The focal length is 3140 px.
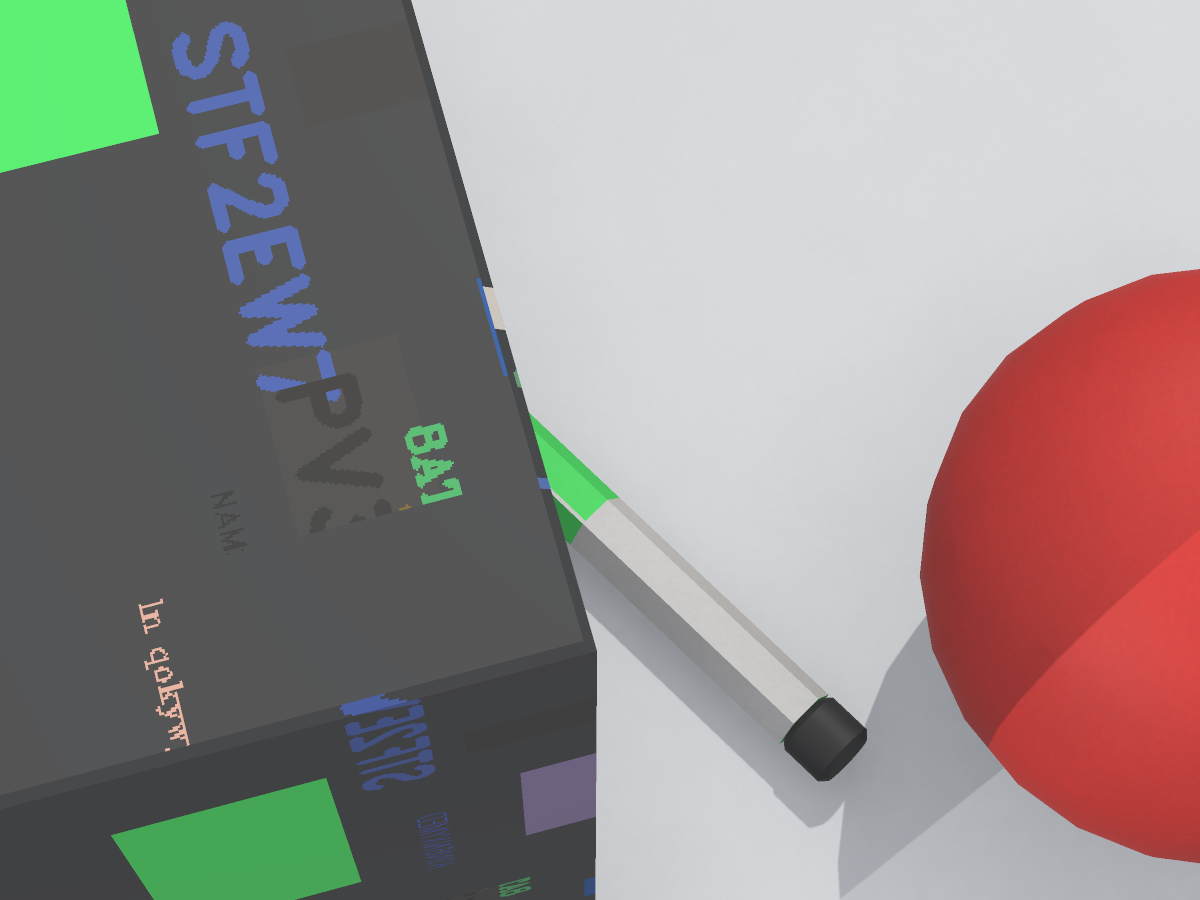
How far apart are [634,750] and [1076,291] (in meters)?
0.101

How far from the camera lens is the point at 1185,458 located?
1.317 ft

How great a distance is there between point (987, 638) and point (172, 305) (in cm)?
20.1

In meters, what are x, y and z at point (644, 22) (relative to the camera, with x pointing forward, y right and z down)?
(0.505, 0.007, -0.069)

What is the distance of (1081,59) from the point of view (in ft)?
1.652

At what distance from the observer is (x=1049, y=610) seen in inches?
15.98

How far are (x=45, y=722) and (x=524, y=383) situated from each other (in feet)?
0.860

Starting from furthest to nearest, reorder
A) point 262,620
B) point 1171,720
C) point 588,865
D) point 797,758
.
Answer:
point 797,758 → point 1171,720 → point 588,865 → point 262,620

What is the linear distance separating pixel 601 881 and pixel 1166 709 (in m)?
0.097

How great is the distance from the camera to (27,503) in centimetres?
23.1

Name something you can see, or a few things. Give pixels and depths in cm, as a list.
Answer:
- pencil (698,617): 46.2 cm

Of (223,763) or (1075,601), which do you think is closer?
(223,763)

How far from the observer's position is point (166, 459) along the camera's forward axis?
23.2 cm

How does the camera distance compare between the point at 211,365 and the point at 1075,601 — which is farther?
the point at 1075,601

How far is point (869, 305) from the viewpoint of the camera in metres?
0.489

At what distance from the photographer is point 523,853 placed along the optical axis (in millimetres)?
286

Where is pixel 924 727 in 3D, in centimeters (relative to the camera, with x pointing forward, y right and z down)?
(46.7, 4.8, 4.1)

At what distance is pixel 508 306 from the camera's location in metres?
0.489
